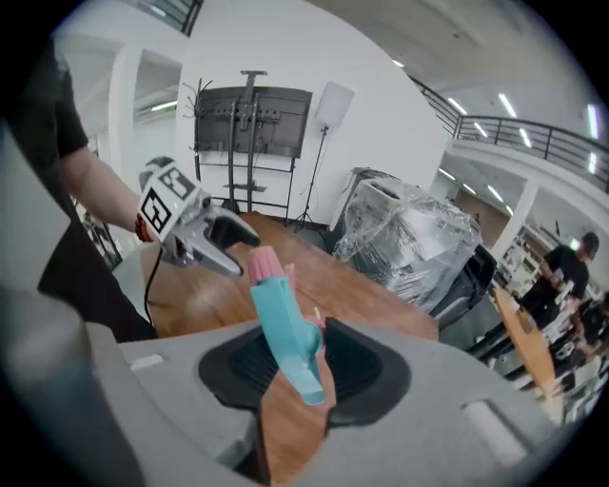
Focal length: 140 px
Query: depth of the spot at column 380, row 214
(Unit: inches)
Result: The camera is 20.3in from the spot at column 380, row 214.
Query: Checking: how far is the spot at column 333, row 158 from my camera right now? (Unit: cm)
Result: Approximately 144.3cm.
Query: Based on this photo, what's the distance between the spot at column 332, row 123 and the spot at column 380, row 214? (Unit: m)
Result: Looks like 1.213m.
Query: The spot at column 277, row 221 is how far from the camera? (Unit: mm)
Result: Depth: 1874mm.
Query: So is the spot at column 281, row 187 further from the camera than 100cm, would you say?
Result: Yes.
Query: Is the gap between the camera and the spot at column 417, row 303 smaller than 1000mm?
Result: Yes.
